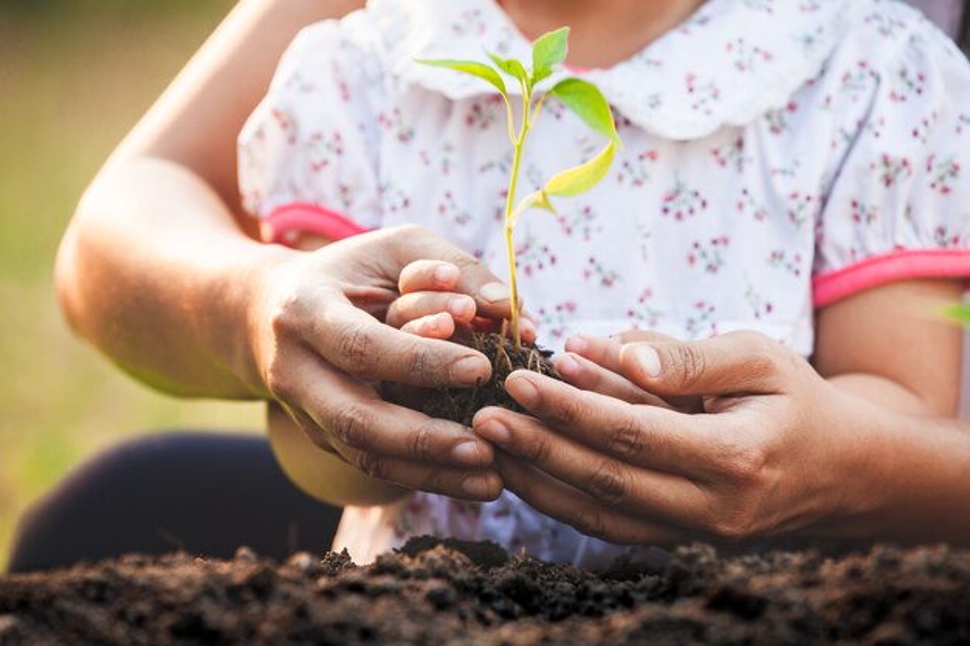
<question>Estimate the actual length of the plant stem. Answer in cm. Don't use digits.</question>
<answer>ten centimetres</answer>
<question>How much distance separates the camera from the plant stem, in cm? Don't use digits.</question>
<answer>seventy-six centimetres</answer>
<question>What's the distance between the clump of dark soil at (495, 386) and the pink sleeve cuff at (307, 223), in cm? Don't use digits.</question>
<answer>twenty-four centimetres</answer>
